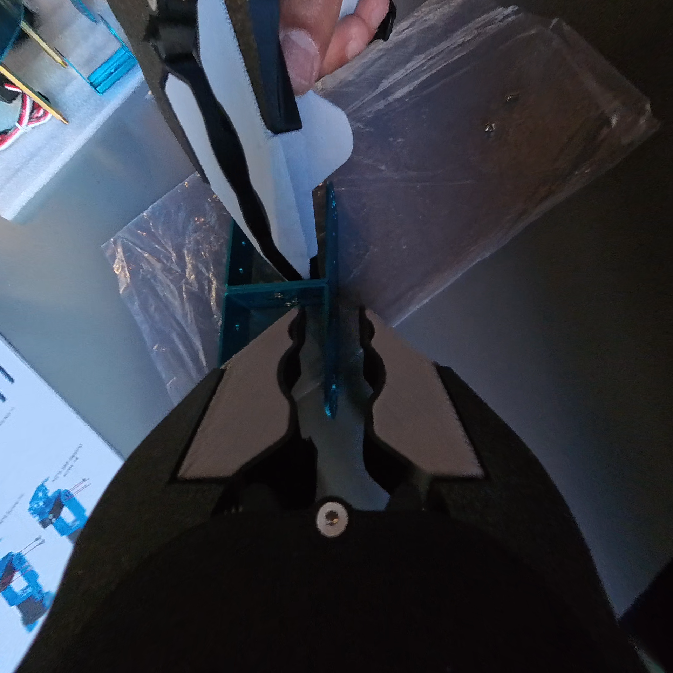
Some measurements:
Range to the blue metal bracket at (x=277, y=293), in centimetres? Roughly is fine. Around 14 cm.
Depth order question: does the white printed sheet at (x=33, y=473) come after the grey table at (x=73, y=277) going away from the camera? Nope.
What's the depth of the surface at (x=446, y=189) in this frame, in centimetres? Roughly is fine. Around 16 cm.
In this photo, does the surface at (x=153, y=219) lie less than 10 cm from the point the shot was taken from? Nope.
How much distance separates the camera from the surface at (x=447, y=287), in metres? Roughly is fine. Around 0.15 m.
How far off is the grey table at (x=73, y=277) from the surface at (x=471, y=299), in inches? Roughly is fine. Around 10 in.
